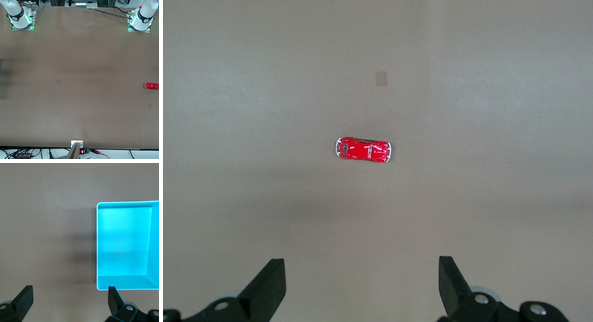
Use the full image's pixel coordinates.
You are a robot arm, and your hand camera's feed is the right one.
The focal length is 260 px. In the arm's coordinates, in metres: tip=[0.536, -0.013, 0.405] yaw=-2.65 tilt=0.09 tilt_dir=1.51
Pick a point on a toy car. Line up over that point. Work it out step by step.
Toy car: pixel (363, 149)
Where the gripper would land: (384, 162)
Offset right in the image ≈ -0.043 m
Offset up in the image ≈ 0.028 m
Image right, in the arm's axes = (cos(yaw), sin(yaw)) = (cos(-2.65), sin(-2.65)) = (-0.882, -0.472)
Image up, in the arm's axes = (-sin(yaw), cos(yaw)) = (0.472, -0.882)
Move = offset right × image right + offset up × image up = -0.043 × (-0.882, -0.472) + 0.028 × (0.472, -0.882) = (0.051, -0.004) m
Goal = tip + move = (0.536, -0.013) + (0.051, -0.004) = (0.587, -0.017) m
Distance to move = √(0.051² + (-0.004)²) = 0.051 m
Already lined up (within 0.02 m)? 0.051 ≥ 0.02, so no
